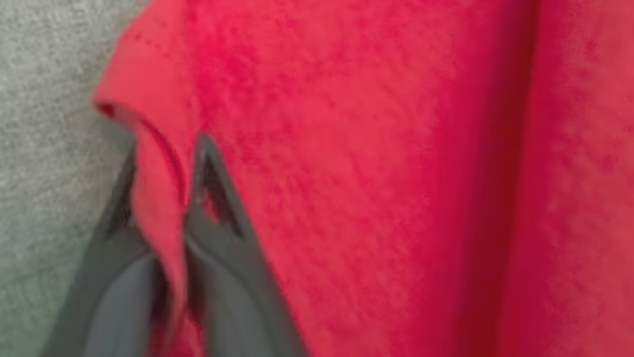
distance camera to the spot at <368, 48> = 11.5 centimetres
the spot at <416, 292> to the spot at <46, 305> straight line = 6.2 centimetres
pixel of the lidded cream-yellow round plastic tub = not in this picture
line length the spot at <405, 32> to the red hem at <151, 102> = 5.9 centimetres
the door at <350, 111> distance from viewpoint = not in view
